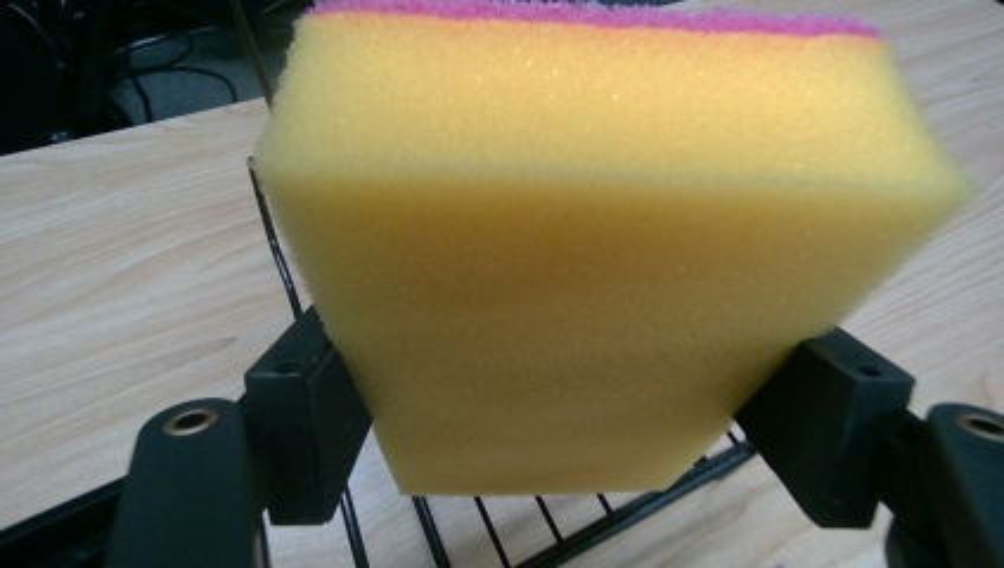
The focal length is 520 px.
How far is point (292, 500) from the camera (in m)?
0.072
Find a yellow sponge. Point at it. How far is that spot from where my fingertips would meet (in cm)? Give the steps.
Where the fingertips would meet: pixel (546, 318), depth ≈ 11.4 cm
Yellow sponge: pixel (593, 249), depth ≈ 4.9 cm
Ahead = object depth - fingertip depth = 4.9 - 11.4 = -6.5 cm
Right of the fingertips ≈ -0.1 cm
Down from the fingertips ≈ -1.1 cm
Straight-line distance = sqrt(ahead^2 + right^2 + down^2) = sqrt((-6.5)^2 + (-0.1)^2 + (-1.1)^2) = 6.6 cm
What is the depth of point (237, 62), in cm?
152.1
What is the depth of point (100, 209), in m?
0.275
